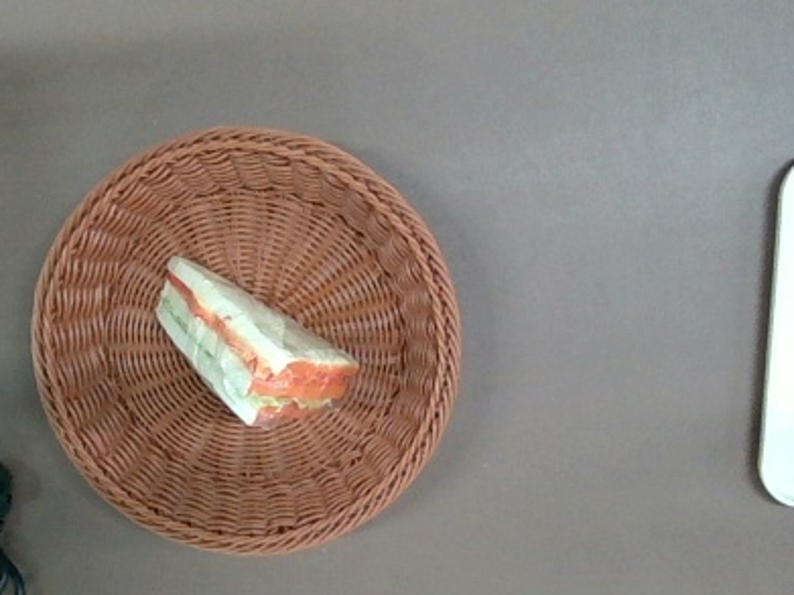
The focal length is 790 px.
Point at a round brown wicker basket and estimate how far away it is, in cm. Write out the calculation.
Location: (281, 212)
Opposite edges: (33, 341), (459, 341)
Size in pixels = 459 - 33 = 426 px
Actual size ≈ 29.1 cm
Depth = focal length × actual size / size in pixels = 790 × 29.1 / 426 = 54.0 cm
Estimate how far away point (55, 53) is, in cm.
55.9
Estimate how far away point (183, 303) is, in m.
0.53
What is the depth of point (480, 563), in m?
0.61
